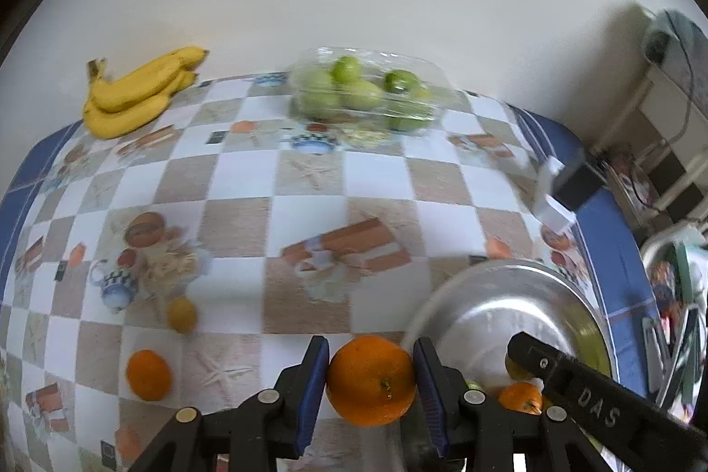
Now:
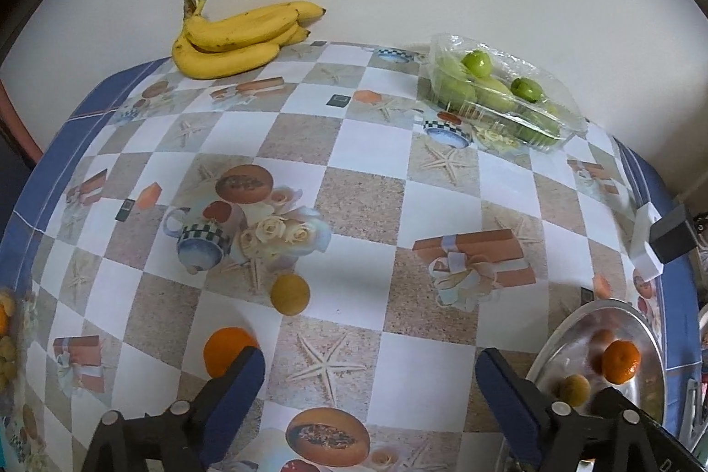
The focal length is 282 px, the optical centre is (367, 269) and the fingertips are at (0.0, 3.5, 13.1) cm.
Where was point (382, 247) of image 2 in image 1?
[253, 261]
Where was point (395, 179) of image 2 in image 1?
[263, 197]
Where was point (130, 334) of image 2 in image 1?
[79, 375]
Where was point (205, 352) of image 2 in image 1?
[128, 377]
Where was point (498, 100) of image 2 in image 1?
[362, 100]
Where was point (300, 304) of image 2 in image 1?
[191, 323]
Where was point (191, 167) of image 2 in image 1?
[105, 223]
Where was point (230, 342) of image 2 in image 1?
[144, 364]
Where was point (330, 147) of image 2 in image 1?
[208, 182]
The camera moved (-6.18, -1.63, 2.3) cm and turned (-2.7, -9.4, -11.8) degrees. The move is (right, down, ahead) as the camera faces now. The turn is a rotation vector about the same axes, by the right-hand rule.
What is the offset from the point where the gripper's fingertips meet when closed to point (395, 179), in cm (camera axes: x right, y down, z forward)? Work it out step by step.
In image 1: (263, 197)
Lens distortion: too large to triangulate
Estimated depth ≈ 22.4 cm
Right of the camera ≈ 2.3 cm
Down from the camera ≈ -7.5 cm
Offset = (right, down, depth) − fingertips = (2.3, -7.5, 22.4) − (0.0, 3.5, 13.1) = (2.3, -11.0, 9.3) cm
Between the fingers? no
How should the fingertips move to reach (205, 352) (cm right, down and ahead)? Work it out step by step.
In image 1: (128, 377)
Lens distortion: too large to triangulate
Estimated depth ≈ 14.1 cm
Right of the camera ≈ -9.5 cm
Down from the camera ≈ 4.9 cm
Offset = (right, down, depth) − fingertips = (-9.5, 4.9, 14.1) − (0.0, 3.5, 13.1) = (-9.5, 1.4, 1.0) cm
Between the fingers? no
